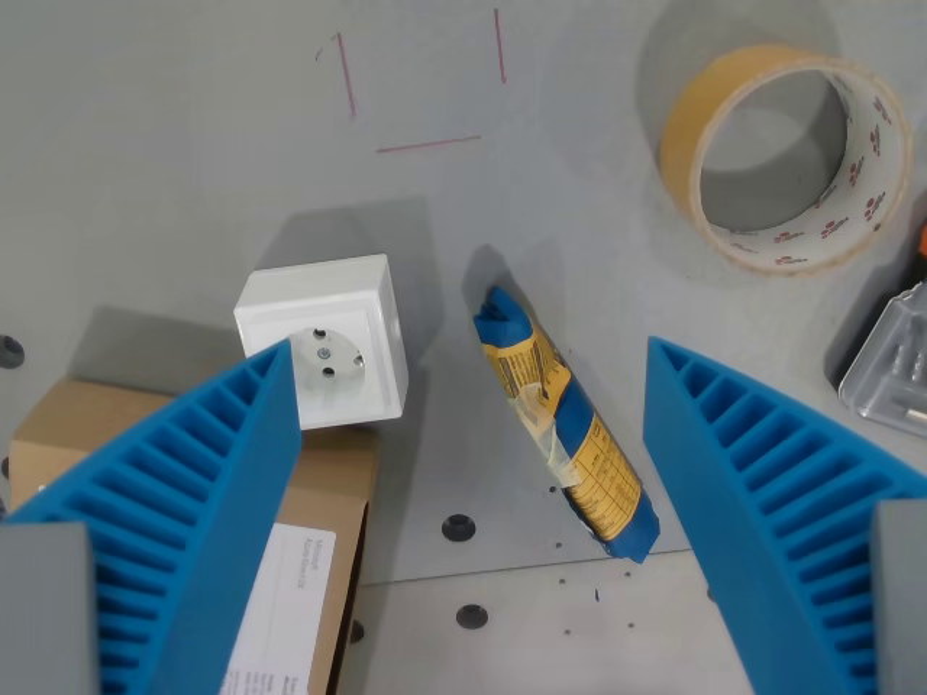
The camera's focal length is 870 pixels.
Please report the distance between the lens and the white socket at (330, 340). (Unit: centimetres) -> Close to 37.9 cm.
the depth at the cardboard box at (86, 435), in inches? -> About 15.1 in from the camera.
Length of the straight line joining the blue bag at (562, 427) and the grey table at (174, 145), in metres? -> I get 0.211 m.
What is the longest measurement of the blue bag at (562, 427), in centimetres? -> I'd put the blue bag at (562, 427) at 15.1 cm.
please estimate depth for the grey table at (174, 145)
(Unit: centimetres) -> Estimated at 37.5 cm.
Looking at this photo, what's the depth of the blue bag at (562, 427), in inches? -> Roughly 16.0 in from the viewpoint.
